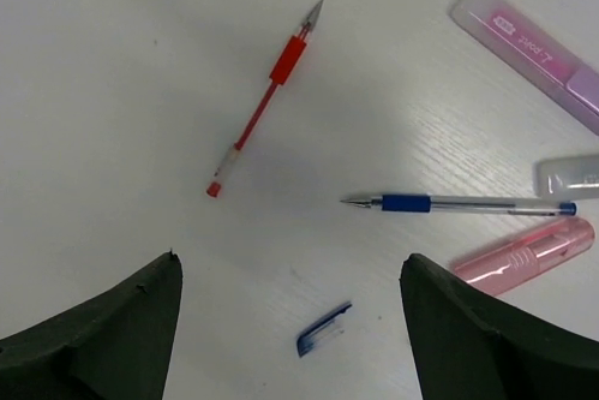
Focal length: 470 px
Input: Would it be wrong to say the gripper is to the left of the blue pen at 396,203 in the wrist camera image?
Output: no
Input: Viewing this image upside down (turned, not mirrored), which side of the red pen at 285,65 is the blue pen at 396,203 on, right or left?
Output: left
